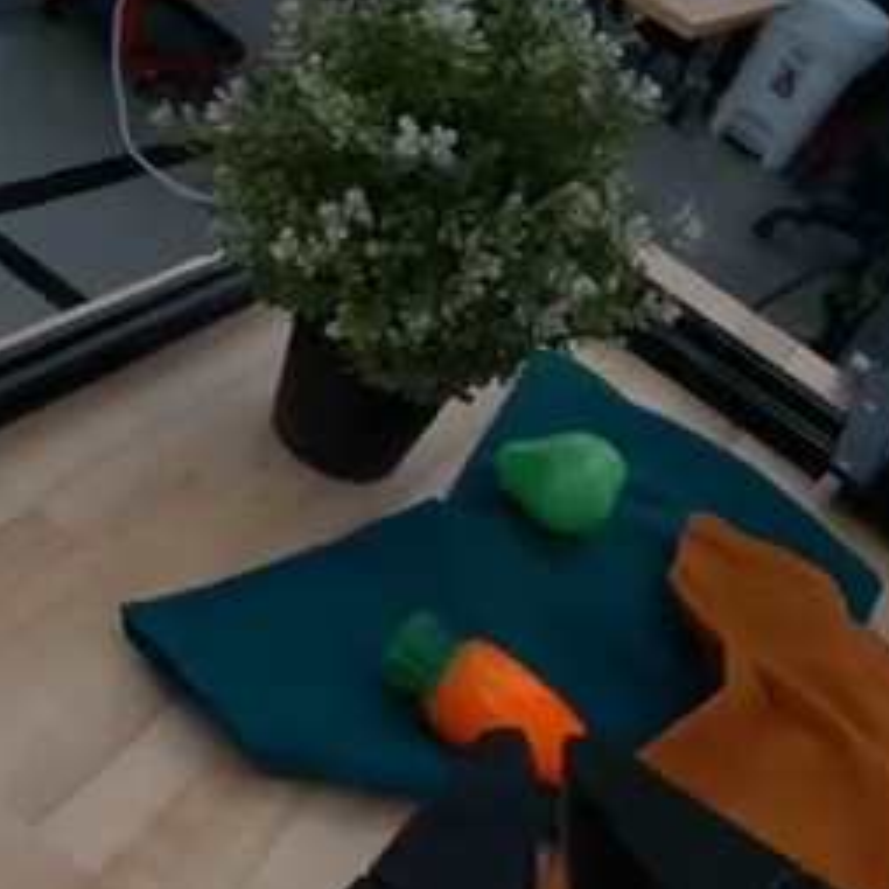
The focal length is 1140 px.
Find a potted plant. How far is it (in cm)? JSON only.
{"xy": [435, 173], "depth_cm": 38.6}
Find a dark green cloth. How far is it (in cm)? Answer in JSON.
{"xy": [334, 642], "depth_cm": 43.3}
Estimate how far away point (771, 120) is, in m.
4.120
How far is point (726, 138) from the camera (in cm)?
437.1
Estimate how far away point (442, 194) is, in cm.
39.4
